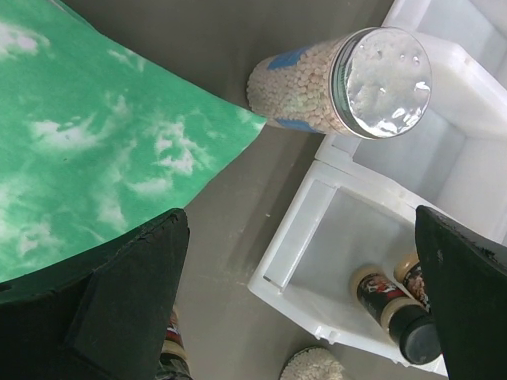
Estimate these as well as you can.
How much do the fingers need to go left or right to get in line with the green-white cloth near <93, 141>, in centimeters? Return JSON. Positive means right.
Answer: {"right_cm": -13.5}
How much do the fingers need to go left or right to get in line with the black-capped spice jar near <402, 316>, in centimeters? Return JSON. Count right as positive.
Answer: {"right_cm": 8.3}
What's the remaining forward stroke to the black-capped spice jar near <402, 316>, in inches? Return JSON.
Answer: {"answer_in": 1.1}
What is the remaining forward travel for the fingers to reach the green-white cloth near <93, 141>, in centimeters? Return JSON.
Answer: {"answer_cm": 9.3}
